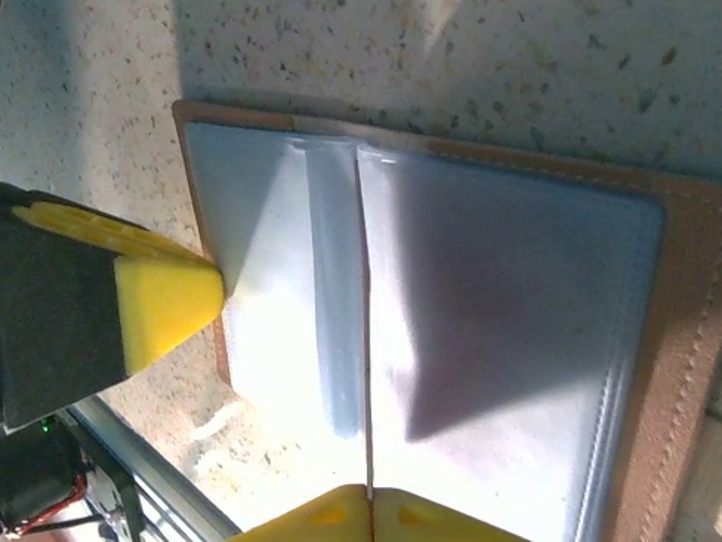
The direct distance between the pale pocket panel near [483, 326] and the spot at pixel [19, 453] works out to 16 inches.
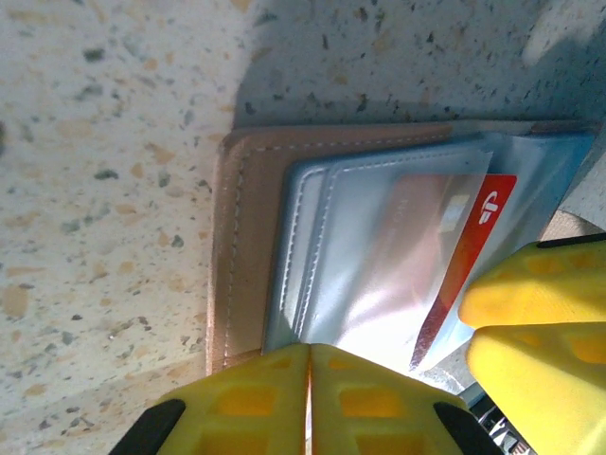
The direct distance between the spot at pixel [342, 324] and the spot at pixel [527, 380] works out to 2 inches.
